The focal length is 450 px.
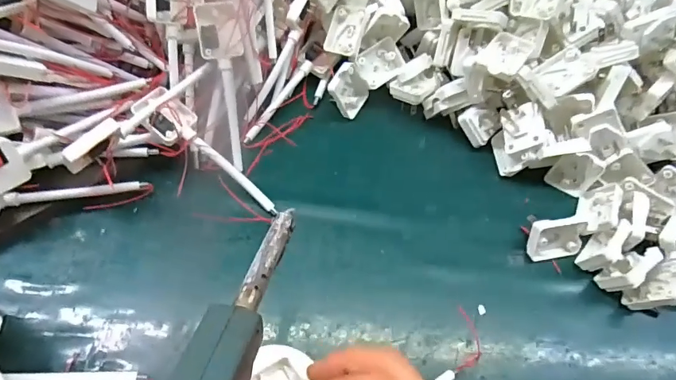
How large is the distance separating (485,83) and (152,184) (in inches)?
13.02

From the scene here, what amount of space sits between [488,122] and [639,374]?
25.1 cm

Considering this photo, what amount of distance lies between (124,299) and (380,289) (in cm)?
20.8

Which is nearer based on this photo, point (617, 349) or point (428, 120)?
point (617, 349)

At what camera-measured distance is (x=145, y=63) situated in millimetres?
425

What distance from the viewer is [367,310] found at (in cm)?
37.1

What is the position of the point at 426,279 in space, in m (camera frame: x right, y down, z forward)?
(0.076, 0.077, 0.386)

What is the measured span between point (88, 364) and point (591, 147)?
0.458 meters

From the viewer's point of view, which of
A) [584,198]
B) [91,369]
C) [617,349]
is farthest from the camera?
[584,198]

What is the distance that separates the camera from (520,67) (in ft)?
1.360

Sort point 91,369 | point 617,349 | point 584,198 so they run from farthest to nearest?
point 584,198 > point 617,349 > point 91,369

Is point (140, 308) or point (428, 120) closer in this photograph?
point (140, 308)

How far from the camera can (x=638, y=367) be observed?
0.362 meters

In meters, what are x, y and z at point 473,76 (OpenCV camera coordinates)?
(0.131, -0.109, 0.434)

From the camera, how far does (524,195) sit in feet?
1.451

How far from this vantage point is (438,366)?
34.9cm

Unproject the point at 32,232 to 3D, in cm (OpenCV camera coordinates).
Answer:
(-25.8, 3.6, 38.1)

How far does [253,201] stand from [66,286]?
163 millimetres

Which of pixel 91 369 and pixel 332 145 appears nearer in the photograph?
pixel 91 369

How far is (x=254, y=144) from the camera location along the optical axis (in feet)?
1.441

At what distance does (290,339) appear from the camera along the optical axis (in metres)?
0.350

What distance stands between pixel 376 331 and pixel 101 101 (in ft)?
1.036

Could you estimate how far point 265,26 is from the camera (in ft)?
1.462
